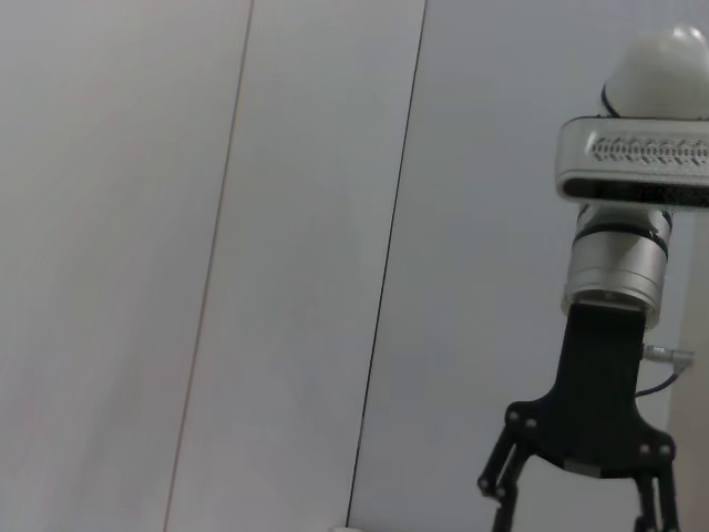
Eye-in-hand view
the point at (295, 488)/the grey panelled wall at (223, 267) closer to camera: grey panelled wall at (223, 267)
distance from camera to the point at (706, 407) (millimeters): 1423
sensor-to-point at (497, 27) distance (millimeters): 889
the point at (178, 50) camera distance (millimeters): 526
camera range to the point at (377, 344) (millimeters): 927
the point at (298, 483) distance to camera (millimeters): 792
the point at (669, 18) depth from viewpoint (millimeters): 826
